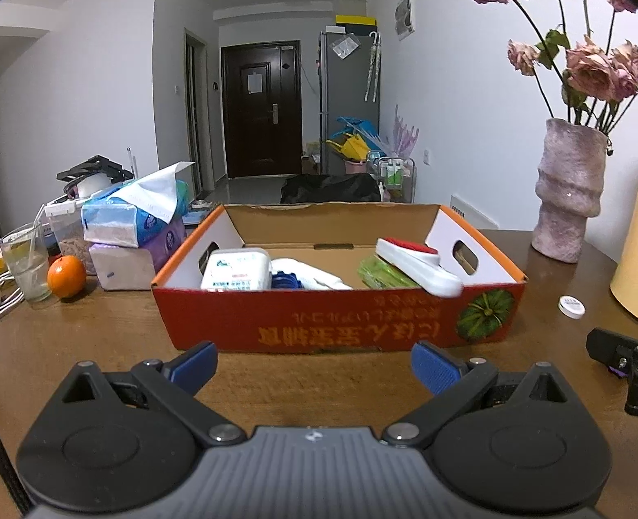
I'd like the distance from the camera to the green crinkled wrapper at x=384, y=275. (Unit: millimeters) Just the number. 324
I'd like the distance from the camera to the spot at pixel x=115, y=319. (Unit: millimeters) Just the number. 291
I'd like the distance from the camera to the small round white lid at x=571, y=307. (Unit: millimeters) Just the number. 283
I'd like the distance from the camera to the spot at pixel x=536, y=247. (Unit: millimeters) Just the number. 451
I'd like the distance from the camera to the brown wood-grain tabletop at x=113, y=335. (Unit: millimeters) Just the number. 267
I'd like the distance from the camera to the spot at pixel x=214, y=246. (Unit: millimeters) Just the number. 355
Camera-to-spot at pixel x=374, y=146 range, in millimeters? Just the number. 2290
